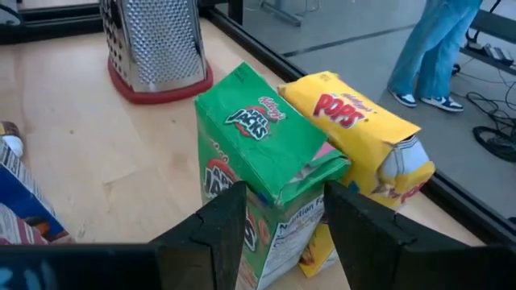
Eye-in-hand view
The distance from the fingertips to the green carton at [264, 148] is 0.020 m.
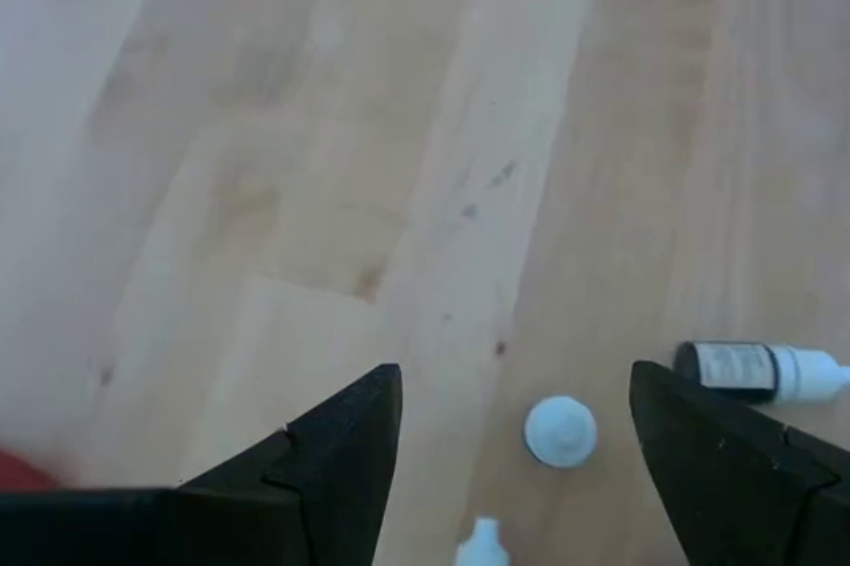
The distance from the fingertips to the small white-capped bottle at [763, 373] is 0.075 m.
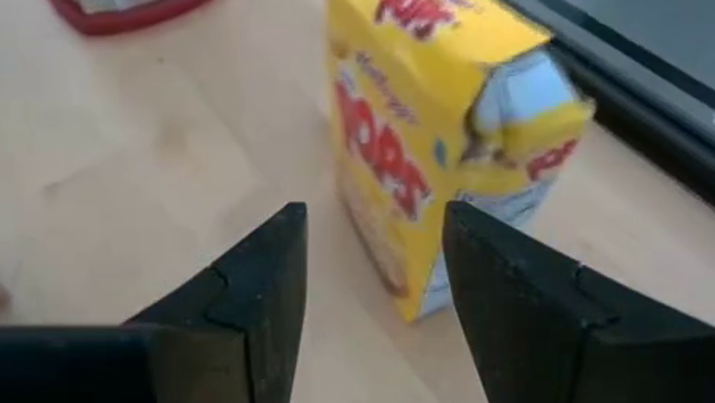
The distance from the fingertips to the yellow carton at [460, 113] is 0.031 m.
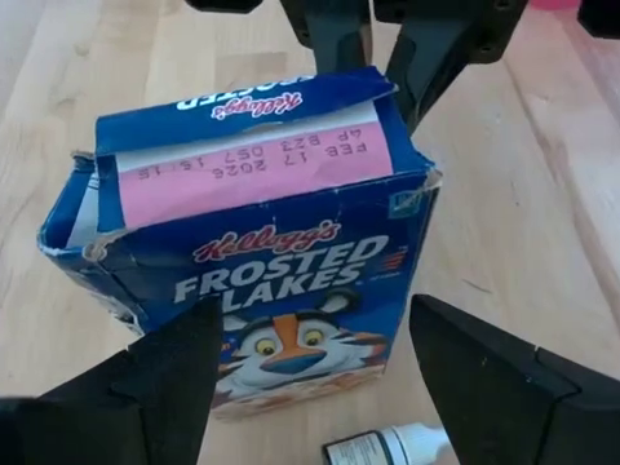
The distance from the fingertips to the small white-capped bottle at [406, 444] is 0.079 m.
